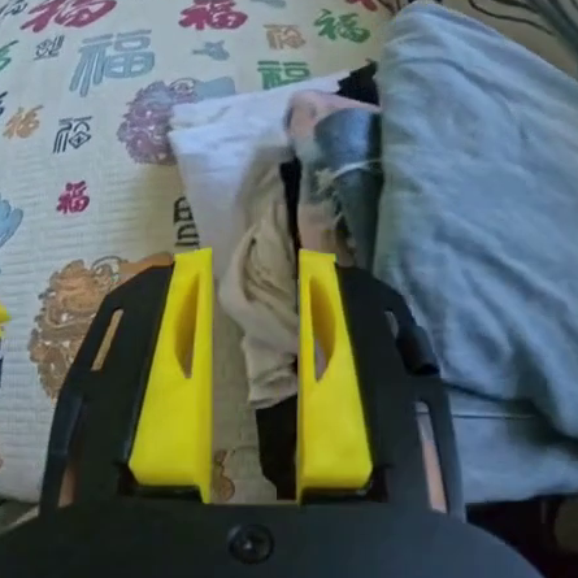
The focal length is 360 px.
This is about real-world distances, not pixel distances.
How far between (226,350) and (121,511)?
0.333 metres

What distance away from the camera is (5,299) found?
35.5 centimetres

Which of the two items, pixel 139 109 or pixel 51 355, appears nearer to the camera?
pixel 51 355

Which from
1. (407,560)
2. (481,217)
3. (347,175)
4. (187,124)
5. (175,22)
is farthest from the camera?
(175,22)

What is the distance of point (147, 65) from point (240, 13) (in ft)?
0.739

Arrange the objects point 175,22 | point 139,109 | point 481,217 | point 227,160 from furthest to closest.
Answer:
point 175,22, point 139,109, point 227,160, point 481,217

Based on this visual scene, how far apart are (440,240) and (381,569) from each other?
0.137 m

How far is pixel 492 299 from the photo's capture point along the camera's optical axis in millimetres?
152

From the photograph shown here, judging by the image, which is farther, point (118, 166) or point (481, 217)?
point (118, 166)

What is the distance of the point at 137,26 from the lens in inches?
20.37

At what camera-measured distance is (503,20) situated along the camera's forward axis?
385 millimetres

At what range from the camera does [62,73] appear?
0.464 meters

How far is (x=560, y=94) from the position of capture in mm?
214

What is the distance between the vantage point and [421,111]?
0.182 metres

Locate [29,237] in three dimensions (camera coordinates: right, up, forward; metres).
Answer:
(-0.325, 0.061, 0.381)

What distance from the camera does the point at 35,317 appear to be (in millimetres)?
355

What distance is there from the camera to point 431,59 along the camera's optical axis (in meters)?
0.193

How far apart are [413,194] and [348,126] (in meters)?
0.064

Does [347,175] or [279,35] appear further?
[279,35]

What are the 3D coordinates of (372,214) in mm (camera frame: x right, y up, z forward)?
(44, 38, 187)

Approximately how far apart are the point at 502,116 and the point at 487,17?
0.395 m

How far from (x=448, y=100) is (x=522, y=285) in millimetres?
111

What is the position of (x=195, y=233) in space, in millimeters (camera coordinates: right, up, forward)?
(-109, 65, 414)
